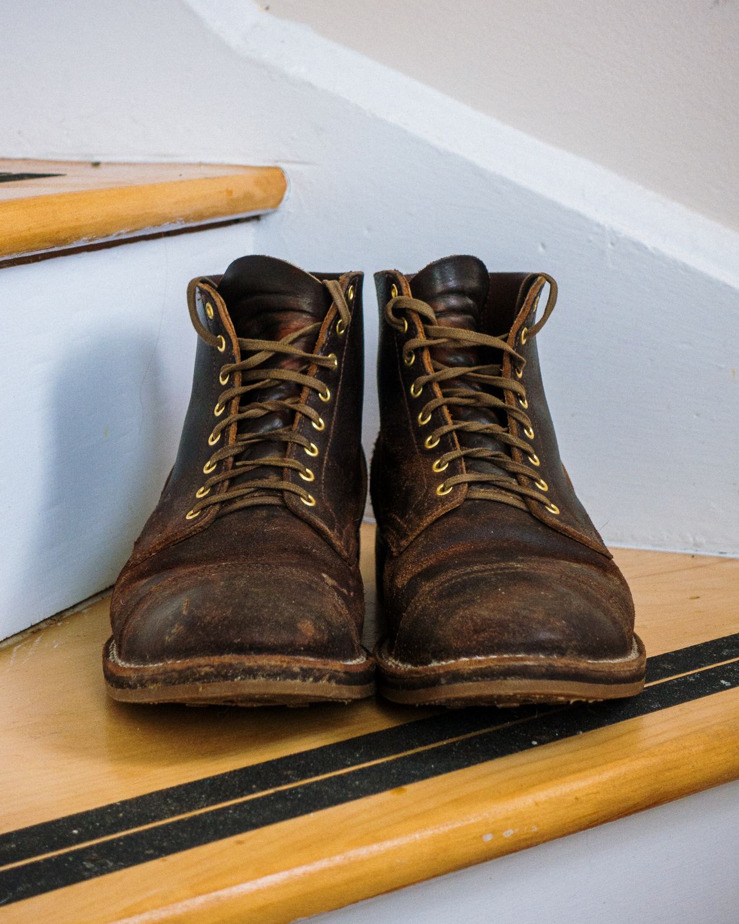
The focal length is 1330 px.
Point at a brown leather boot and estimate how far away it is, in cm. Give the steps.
Location: (486, 508)
Opposite edges: (438, 260), (523, 700)
Span in pixels = sqrt((523 - 438)^2 + (700 - 260)^2) = 448 px
True span ≈ 20.0 cm
Depth = focal length * true span / span in pixels = 1330 * 20.0 / 448 = 59.4 cm
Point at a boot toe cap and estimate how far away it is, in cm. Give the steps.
Location: (236, 615)
Opposite edges: (114, 619), (348, 613)
Span in pixels = sqrt((348 - 114)^2 + (619 - 613)^2) = 234 px
True span ≈ 9.5 cm
Depth = focal length * true span / span in pixels = 1330 * 9.5 / 234 = 54.0 cm
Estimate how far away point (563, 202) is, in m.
0.719
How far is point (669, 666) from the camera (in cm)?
59.9
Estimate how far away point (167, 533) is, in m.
0.588
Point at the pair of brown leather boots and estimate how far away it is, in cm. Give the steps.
Location: (432, 504)
Opposite edges: (170, 474), (602, 544)
Span in pixels = sqrt((602 - 170)^2 + (544 - 474)^2) = 438 px
True span ≈ 19.5 cm
Depth = focal length * true span / span in pixels = 1330 * 19.5 / 438 = 59.2 cm
